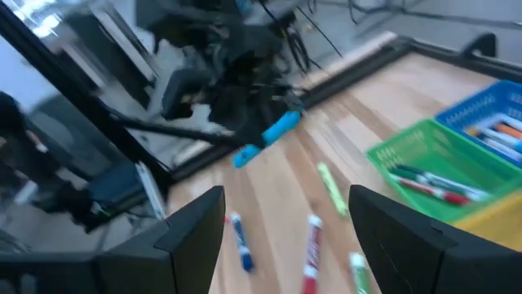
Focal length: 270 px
(1) Cutting the photo along a vertical line between the green marker @ 329,180 and the blue marker @ 247,261, which half, left or right, would the green marker @ 329,180 end up in?
Solution: right
(2) If the blue marker @ 247,261 and the green marker @ 329,180 swapped places, would the blue marker @ 247,261 end up farther left in the picture?
Solution: no
(3) If objects in the photo were listed from top to bottom, which of the blue marker @ 247,261 or the green marker @ 329,180 would come later?
Solution: the blue marker
